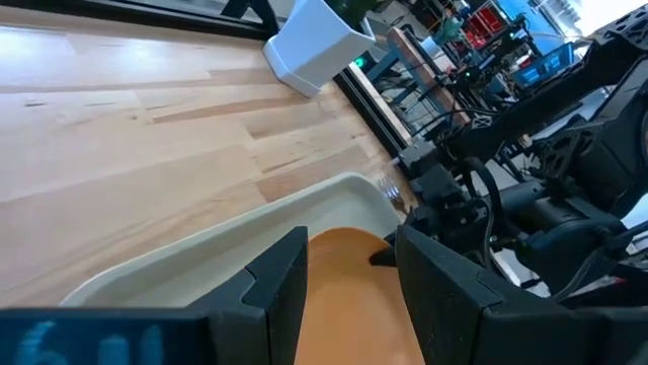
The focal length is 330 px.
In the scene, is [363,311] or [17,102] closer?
[17,102]

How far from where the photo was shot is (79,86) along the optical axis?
0.295 meters

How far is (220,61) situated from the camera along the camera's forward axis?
46.1cm

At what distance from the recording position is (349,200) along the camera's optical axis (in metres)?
0.486

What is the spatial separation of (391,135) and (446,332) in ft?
2.194

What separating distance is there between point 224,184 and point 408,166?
42.2cm

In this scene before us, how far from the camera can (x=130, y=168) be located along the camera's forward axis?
0.936 ft

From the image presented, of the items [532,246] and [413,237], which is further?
[532,246]

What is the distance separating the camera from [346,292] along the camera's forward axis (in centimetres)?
37.1

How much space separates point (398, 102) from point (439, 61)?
35.28 inches

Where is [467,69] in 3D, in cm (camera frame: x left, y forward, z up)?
(-73.1, 168.9, 60.1)

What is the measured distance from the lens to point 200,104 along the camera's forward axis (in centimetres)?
38.9

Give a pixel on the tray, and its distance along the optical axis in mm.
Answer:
[305, 204], 398 mm

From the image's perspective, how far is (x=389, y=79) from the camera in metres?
2.008

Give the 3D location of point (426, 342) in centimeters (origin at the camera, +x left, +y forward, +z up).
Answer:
(-2.6, 8.3, -4.0)

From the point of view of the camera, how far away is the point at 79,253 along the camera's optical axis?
22.6cm

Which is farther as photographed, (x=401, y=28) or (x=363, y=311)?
(x=401, y=28)

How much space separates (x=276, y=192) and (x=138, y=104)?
171 mm
